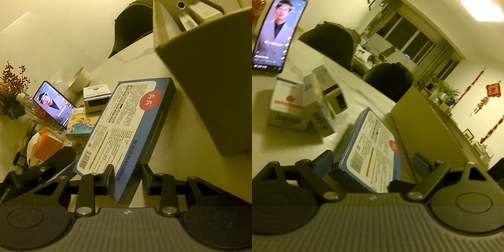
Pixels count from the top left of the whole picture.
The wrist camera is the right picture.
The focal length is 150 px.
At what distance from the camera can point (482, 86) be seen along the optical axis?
2642mm

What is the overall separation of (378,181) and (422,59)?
209.01 inches

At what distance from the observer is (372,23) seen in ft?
12.386

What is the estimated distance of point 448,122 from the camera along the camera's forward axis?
52.1cm

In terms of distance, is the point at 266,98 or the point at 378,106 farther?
the point at 378,106

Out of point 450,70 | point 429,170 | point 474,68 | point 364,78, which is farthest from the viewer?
point 450,70

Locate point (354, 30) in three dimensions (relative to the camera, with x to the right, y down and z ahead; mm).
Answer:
(-476, -1946, 2462)

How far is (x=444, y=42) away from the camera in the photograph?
4.108 metres

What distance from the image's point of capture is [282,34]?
0.189 m

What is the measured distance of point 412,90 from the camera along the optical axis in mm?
400

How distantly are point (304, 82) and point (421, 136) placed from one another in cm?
26.3

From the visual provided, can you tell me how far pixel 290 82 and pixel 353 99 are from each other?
0.649ft

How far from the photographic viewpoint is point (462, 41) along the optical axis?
9.940 ft

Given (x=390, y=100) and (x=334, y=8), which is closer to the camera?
(x=390, y=100)

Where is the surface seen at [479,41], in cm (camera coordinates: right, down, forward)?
(250.9, -201.7, 238.7)

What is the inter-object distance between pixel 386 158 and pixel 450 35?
426.6 centimetres

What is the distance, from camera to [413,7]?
9.011 ft
